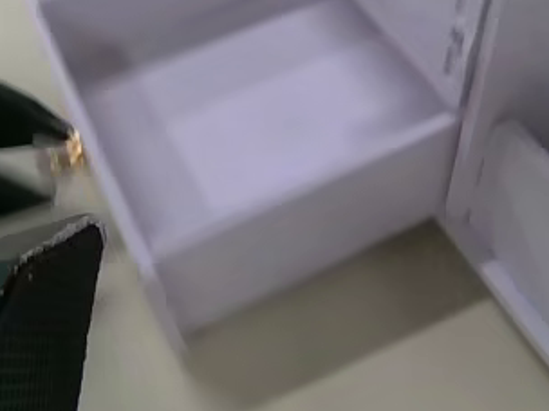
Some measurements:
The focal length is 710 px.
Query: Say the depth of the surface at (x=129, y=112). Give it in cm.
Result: 29.9cm.
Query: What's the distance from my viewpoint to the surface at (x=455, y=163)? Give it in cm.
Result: 23.4cm.
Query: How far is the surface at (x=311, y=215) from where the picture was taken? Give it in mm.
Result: 227mm.
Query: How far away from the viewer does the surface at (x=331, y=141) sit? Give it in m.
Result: 0.281m.
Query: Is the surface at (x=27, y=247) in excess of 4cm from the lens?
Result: Yes.
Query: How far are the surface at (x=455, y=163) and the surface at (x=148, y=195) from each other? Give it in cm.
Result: 11.6cm.
